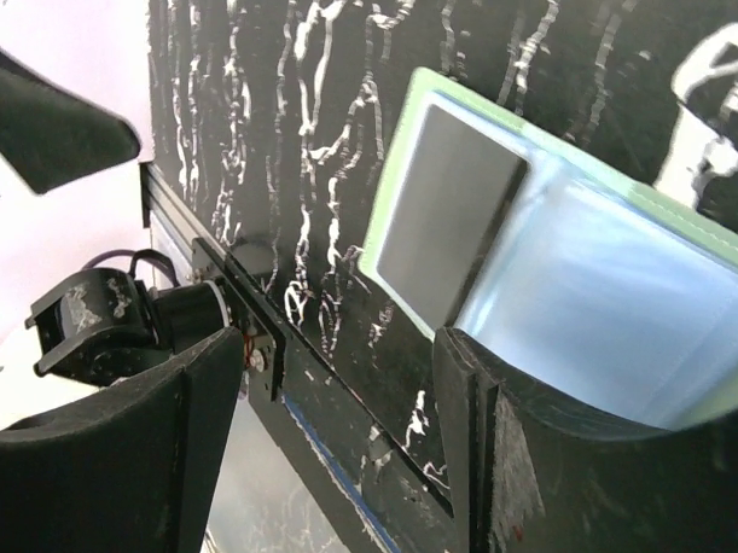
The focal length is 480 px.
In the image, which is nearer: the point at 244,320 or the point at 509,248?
the point at 509,248

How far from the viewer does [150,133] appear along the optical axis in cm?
60.1

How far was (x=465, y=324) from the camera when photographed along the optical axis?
0.640 feet

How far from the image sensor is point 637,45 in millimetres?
135

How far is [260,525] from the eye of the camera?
50.2cm

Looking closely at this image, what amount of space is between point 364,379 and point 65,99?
0.199m

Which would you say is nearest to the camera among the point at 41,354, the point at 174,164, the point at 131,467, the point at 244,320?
the point at 131,467

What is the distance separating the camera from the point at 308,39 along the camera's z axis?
0.880 ft

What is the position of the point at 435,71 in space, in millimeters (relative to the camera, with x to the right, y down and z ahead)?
(27, -84, 197)

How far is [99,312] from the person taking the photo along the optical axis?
346 millimetres

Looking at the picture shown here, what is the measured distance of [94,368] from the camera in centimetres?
34.5

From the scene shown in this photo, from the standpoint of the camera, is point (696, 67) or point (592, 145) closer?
point (696, 67)

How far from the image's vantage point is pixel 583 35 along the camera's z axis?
0.146 m

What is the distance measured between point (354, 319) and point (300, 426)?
0.430 feet

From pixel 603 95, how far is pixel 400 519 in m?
0.246

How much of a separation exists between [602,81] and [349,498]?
28.1 centimetres

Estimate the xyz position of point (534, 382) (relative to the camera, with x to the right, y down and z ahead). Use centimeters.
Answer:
(3.3, 2.1, 9.6)

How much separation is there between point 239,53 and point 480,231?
256 millimetres

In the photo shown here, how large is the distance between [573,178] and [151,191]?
61.1 cm

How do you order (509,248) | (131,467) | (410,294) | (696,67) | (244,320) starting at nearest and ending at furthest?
(131,467)
(696,67)
(509,248)
(410,294)
(244,320)

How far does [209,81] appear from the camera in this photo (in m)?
0.399

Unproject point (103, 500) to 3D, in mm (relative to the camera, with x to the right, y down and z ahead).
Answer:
(-37, 31, 65)
